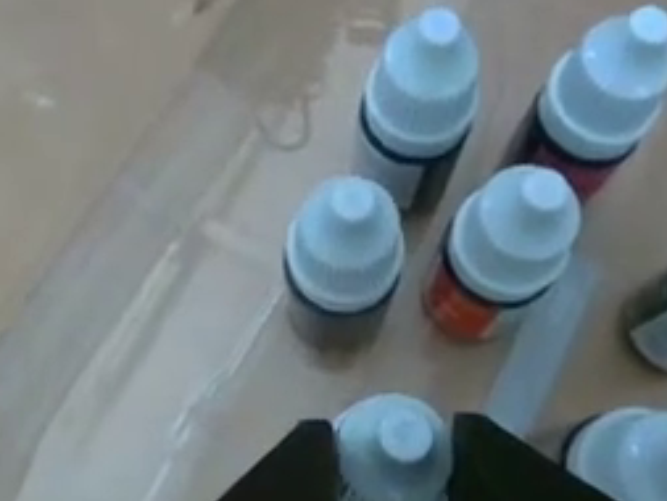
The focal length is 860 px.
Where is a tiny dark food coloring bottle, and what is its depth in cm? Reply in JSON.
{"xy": [344, 246], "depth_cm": 11.9}
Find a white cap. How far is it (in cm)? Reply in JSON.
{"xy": [420, 88], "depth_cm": 12.2}
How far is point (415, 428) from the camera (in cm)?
9.9
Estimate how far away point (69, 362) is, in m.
0.157
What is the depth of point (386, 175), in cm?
14.4
